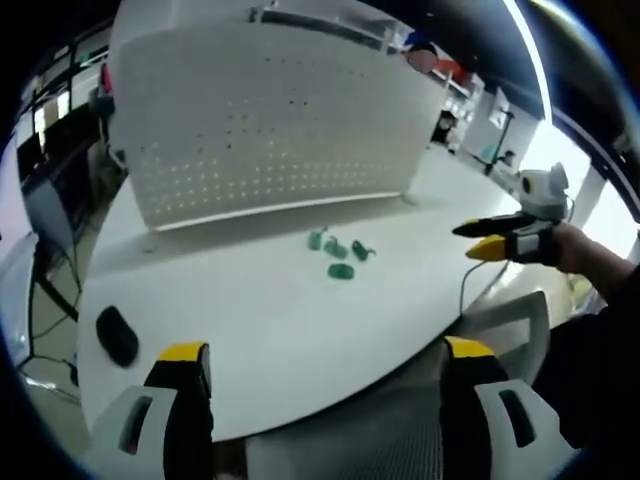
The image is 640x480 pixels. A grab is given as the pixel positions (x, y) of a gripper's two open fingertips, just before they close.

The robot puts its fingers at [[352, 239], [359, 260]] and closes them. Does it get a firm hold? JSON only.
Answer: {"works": false, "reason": "slips"}

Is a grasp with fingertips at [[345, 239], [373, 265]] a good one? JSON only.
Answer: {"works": true}

